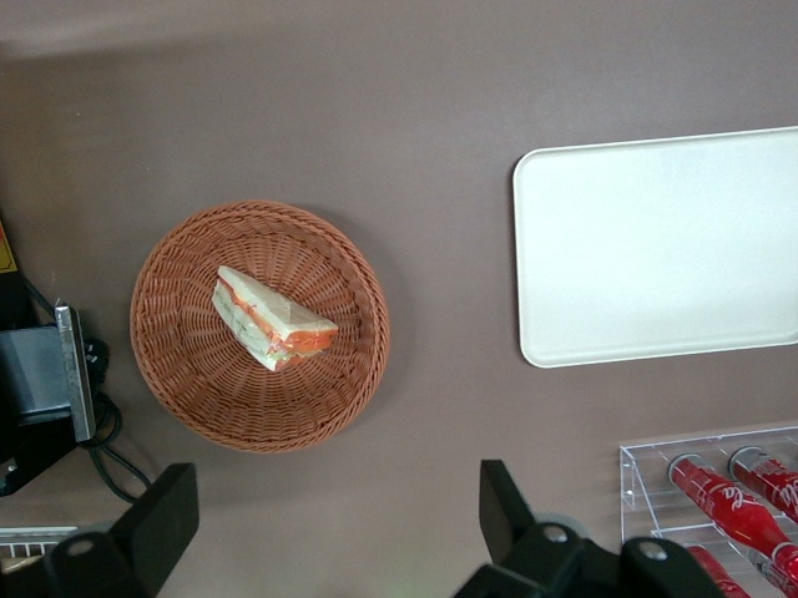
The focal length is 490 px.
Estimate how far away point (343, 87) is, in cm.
55.2
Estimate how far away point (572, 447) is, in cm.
64.4
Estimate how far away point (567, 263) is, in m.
0.594
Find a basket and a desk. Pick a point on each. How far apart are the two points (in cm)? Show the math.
Basket: pixel (187, 386), depth ≈ 58.5 cm
Desk: pixel (437, 112), depth ≈ 55.9 cm
Gap in the image plane ≈ 44.1 cm
Depth gap = 58.5 - 55.9 = 2.6 cm
Distance = √(gap in the image plane² + depth gap²) = √(44.1² + 2.6²) = 44.2 cm
